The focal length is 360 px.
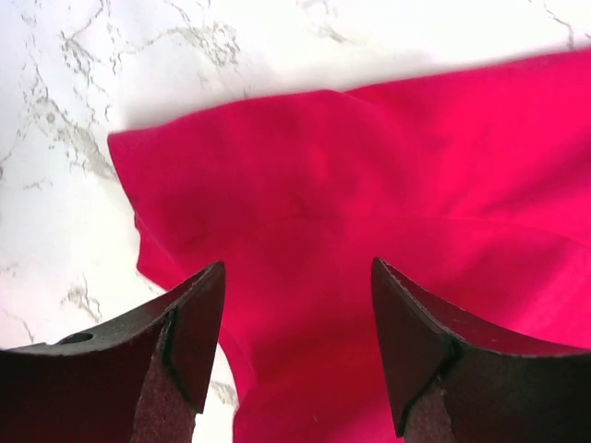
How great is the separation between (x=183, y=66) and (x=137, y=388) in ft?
0.48

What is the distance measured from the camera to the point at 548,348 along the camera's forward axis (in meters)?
0.06

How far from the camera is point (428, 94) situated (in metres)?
0.16

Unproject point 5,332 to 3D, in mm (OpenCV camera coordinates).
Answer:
(-164, 61, 199)

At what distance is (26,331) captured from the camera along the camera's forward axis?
19.9 centimetres

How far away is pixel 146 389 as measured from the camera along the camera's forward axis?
0.07 metres

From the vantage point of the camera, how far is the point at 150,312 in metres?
0.09

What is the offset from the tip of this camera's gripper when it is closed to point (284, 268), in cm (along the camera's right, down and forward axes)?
(-0.6, 0.3, 2.6)

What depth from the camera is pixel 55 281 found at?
7.56 inches

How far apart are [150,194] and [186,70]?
60 millimetres

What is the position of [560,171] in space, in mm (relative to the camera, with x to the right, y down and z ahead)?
(122, -24, 168)

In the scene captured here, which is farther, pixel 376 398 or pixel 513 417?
pixel 376 398

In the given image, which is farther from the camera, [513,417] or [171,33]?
[171,33]

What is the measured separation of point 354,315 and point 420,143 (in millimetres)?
87

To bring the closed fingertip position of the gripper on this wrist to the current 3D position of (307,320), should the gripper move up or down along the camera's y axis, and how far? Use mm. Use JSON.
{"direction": "down", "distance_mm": 29}

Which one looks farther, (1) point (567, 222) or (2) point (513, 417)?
(1) point (567, 222)

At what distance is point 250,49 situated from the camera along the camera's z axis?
166 millimetres

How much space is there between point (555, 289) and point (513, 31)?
0.12 metres

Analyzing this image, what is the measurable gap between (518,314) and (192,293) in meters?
0.14

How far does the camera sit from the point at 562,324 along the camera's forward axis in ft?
0.59

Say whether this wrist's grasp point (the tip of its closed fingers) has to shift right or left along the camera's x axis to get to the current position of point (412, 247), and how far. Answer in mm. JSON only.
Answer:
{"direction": "right", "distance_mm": 55}

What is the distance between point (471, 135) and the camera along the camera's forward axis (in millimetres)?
166

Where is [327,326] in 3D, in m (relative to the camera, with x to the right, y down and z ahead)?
(0.013, 0.051, 0.178)

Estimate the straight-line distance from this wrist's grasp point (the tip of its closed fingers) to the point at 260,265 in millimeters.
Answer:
31

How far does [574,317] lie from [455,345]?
15.6cm
